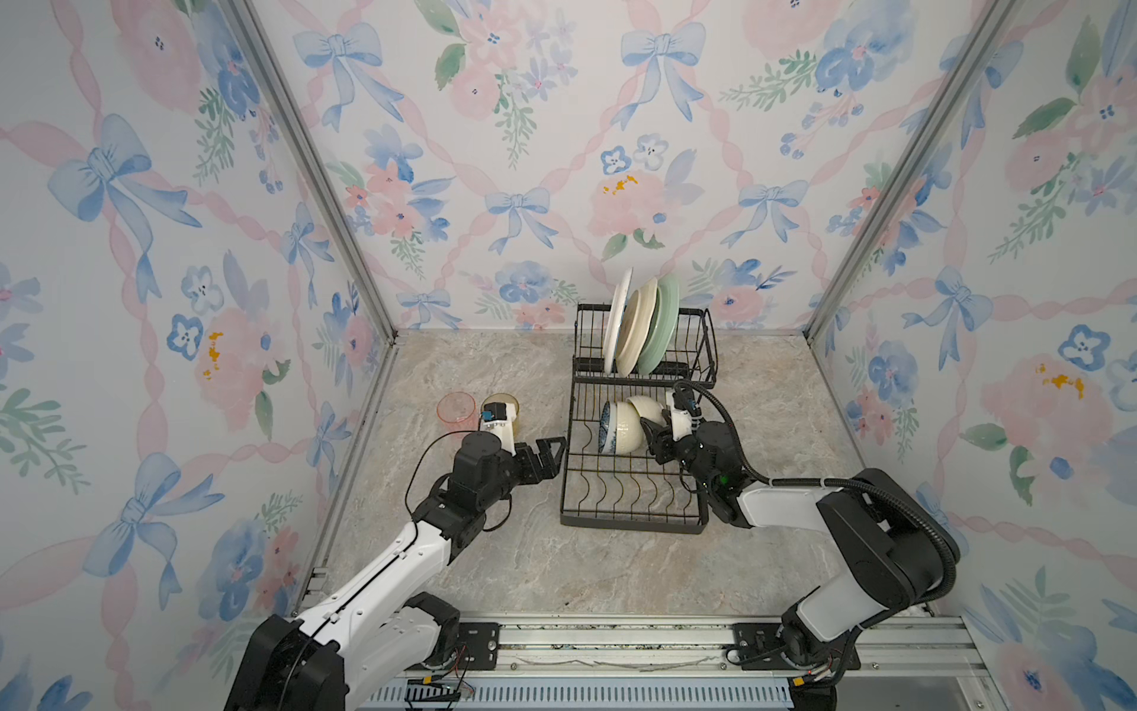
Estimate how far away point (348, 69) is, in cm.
78.1
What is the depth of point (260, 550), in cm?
75.6
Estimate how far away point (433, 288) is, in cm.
115.8
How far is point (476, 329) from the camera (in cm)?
125.1
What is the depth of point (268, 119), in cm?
78.9
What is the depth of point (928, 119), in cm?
82.6
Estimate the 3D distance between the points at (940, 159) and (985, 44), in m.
0.177
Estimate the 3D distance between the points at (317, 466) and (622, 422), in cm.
64.7
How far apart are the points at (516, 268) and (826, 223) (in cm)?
73.7
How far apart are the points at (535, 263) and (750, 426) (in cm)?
65.3
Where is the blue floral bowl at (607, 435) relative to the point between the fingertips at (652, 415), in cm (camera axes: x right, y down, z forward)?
-9.4, 4.2, -0.9
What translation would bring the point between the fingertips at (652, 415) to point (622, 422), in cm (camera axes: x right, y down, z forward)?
-6.2, 1.4, -1.2
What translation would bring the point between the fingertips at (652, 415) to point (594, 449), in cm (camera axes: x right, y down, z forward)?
-11.7, 8.3, 7.3
